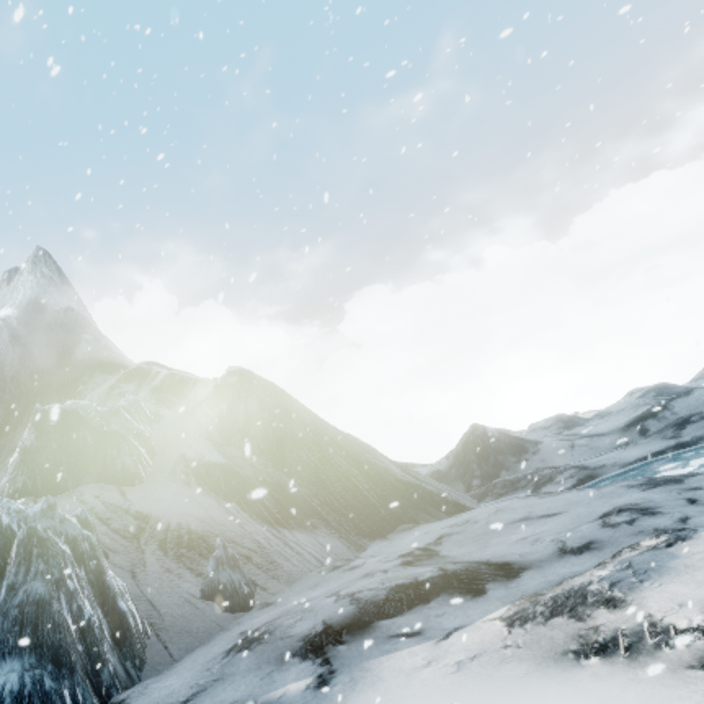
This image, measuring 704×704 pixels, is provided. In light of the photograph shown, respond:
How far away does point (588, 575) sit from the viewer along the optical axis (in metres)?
7.71

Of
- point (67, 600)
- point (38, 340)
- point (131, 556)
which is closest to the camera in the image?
point (67, 600)

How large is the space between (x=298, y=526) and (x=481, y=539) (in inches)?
277

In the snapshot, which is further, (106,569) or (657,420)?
(657,420)

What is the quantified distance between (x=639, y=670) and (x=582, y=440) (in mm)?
29406

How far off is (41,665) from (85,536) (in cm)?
449

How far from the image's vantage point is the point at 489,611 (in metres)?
8.23

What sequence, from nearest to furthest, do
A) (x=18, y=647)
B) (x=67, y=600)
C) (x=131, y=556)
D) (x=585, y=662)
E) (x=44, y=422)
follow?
(x=585, y=662) → (x=18, y=647) → (x=67, y=600) → (x=131, y=556) → (x=44, y=422)

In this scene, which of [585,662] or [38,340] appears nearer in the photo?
[585,662]

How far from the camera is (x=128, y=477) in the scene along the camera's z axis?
19.8 meters

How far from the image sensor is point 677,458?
67.8 ft

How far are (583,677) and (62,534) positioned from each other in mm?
13199

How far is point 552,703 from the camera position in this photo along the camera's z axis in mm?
5425

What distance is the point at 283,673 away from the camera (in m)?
8.03

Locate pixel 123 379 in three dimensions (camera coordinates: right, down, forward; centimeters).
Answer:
(-1437, 190, 3106)

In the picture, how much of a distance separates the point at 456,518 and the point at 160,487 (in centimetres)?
1134

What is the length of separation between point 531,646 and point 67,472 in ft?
61.4

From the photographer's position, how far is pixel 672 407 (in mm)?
31515

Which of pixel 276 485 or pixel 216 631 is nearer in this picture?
pixel 216 631

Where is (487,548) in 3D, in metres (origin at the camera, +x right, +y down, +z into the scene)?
(3.36, 5.08, 13.41)

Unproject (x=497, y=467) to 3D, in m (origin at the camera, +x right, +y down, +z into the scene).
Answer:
(8.82, 7.50, 33.40)

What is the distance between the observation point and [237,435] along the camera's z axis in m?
23.2

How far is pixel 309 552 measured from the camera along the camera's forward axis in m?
17.0
